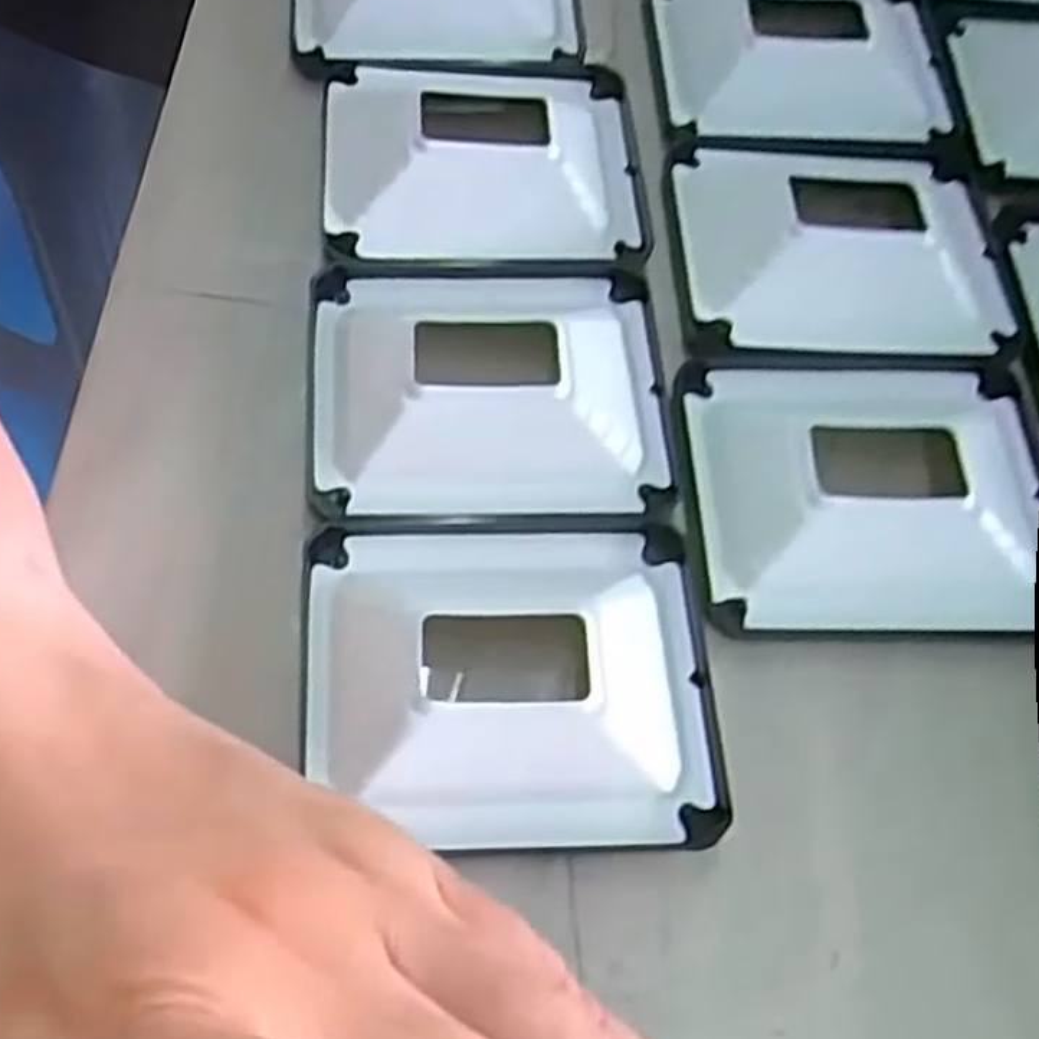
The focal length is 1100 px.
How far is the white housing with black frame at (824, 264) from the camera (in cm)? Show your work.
Endpoints: (683, 258), (999, 273)
Physical span ≈ 7.7 cm
Span in pixels = √((999 - 683)² + (273 - 258)²) = 316 px
Depth = focal length · physical span / span in pixels = 1100 · 7.7 / 316 = 26.8 cm
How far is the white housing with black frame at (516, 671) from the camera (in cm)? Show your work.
Endpoints: (303, 690), (711, 690)
Physical span ≈ 7.9 cm
Span in pixels = 711 - 303 = 408 px
Depth = focal length · physical span / span in pixels = 1100 · 7.9 / 408 = 21.3 cm
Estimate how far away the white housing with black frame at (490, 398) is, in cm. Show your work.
Endpoints: (312, 400), (659, 400)
Physical span ≈ 7.7 cm
Span in pixels = 659 - 312 = 347 px
Depth = focal length · physical span / span in pixels = 1100 · 7.7 / 347 = 24.4 cm
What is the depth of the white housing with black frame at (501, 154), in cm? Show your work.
Endpoints: (323, 164), (631, 170)
Physical span ≈ 7.7 cm
Span in pixels = √((631 - 323)² + (170 - 164)²) = 308 px
Depth = focal length · physical span / span in pixels = 1100 · 7.7 / 308 = 27.5 cm
